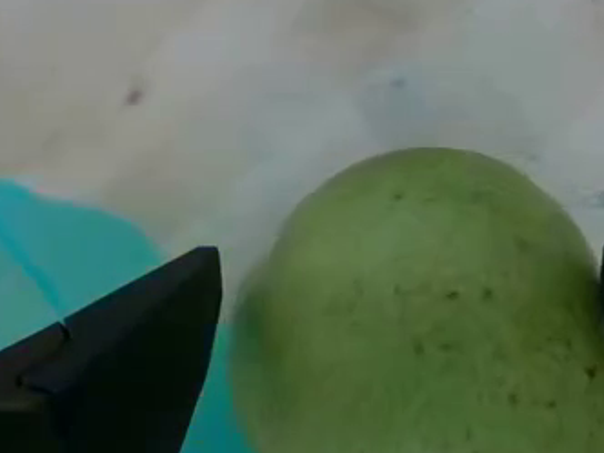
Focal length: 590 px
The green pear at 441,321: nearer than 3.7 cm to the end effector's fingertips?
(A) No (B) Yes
B
